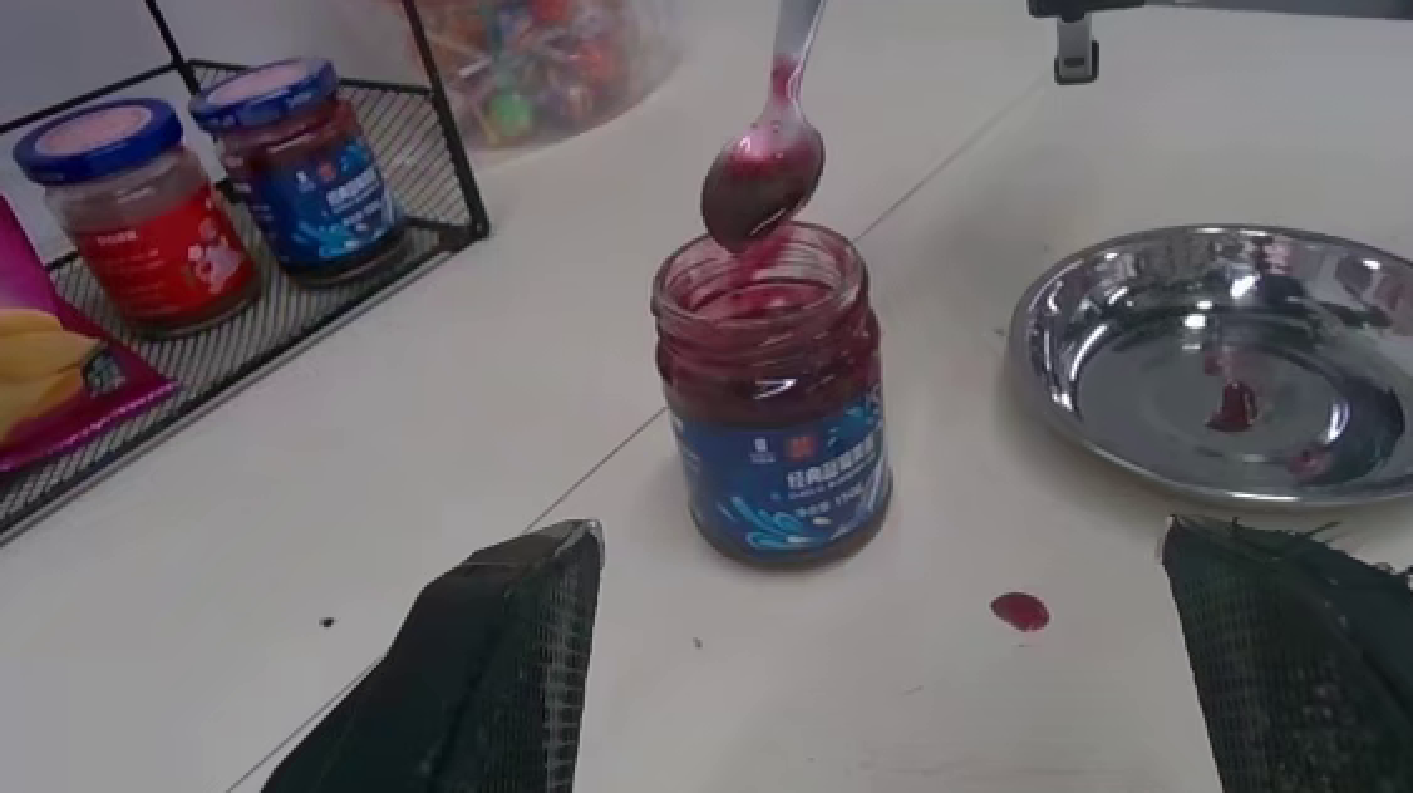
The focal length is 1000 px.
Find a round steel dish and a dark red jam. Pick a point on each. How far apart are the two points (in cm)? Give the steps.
Round steel dish: at (1251, 367), depth ≈ 31.5 cm
Dark red jam: at (766, 329), depth ≈ 23.0 cm
Gap in the image plane ≈ 15.2 cm
Depth gap = 31.5 - 23.0 = 8.5 cm
Straight-line distance = sqrt(gap in the image plane^2 + depth gap^2) = sqrt(15.2^2 + 8.5^2) = 17.4 cm
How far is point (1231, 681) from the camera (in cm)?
8.9
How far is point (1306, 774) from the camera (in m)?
0.076
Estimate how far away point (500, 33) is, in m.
0.510
